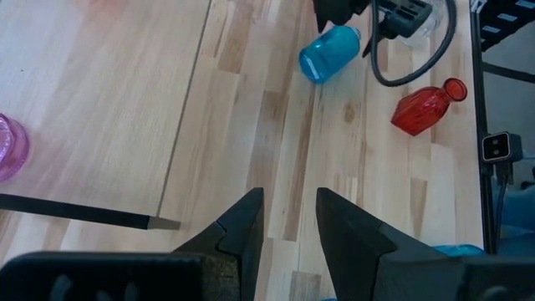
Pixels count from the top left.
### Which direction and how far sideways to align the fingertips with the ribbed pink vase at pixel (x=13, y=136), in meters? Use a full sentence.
The side-to-side move that centers the gripper on the ribbed pink vase at pixel (x=13, y=136) is 0.225 m left.

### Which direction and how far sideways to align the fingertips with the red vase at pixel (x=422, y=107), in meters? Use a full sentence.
The side-to-side move that centers the gripper on the red vase at pixel (x=422, y=107) is 0.230 m right.

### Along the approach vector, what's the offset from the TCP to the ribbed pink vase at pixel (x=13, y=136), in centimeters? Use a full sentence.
Along where the gripper points, the separation between its tips and the ribbed pink vase at pixel (x=13, y=136) is 11.9 cm.

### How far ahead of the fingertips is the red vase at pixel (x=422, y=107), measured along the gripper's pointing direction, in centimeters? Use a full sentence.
Along the tool axis, the red vase at pixel (x=422, y=107) sits beyond the tool tip by 32.7 cm.

